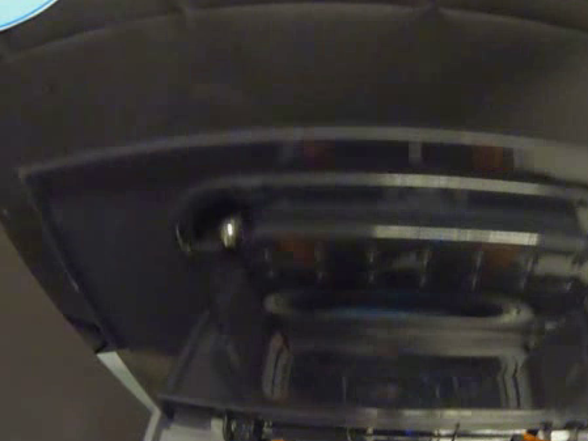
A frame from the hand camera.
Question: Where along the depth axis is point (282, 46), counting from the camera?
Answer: Looks like 544mm.

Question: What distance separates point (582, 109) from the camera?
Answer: About 520mm.

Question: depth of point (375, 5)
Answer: That's 489mm.

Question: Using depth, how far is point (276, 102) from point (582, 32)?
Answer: About 446mm apart.

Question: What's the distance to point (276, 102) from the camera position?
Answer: Roughly 600mm from the viewpoint.

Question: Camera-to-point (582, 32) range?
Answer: Roughly 445mm from the viewpoint.

